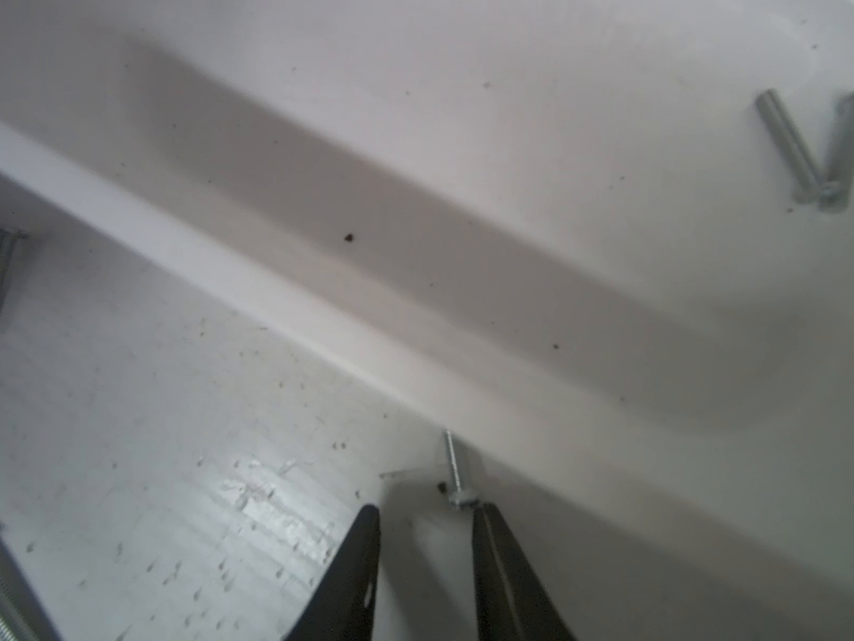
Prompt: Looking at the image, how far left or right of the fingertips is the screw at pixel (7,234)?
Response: 137 mm to the left.

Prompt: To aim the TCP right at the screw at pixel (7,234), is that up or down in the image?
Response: Up.

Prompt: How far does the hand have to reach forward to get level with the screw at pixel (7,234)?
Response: 53 mm.

